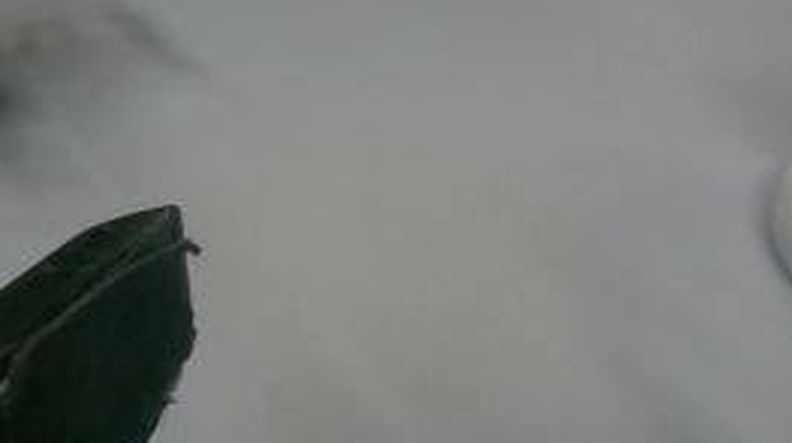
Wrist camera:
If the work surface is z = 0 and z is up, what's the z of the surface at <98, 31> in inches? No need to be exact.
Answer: 0 inches.
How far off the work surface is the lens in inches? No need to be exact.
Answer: 7 inches.
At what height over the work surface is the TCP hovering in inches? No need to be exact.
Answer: 4 inches.
